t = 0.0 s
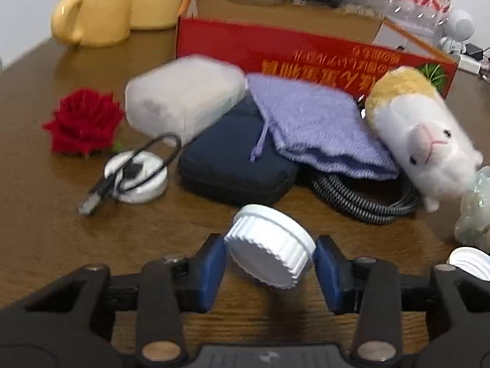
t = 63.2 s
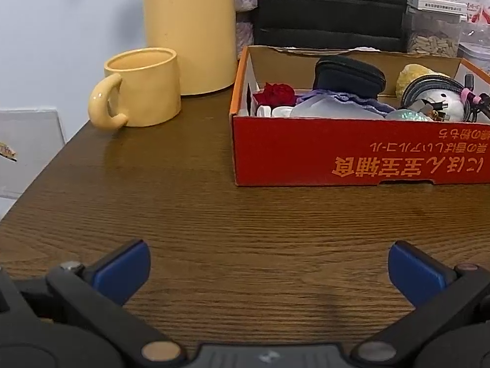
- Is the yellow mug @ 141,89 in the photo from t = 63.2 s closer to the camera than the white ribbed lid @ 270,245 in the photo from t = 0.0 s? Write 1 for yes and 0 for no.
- 0
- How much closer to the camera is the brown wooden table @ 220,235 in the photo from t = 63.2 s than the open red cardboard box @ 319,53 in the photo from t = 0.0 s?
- 8.5 cm
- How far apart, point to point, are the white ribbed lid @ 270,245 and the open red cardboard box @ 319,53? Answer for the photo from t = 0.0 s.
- 27.2 cm
